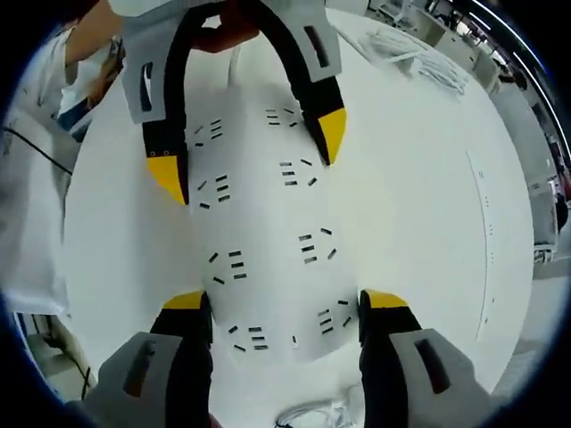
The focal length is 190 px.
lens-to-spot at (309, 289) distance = 9.7 centimeters
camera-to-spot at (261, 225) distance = 10.1 centimeters
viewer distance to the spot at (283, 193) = 10.5 centimeters
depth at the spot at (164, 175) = 9.8 centimeters
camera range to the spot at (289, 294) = 9.5 centimeters
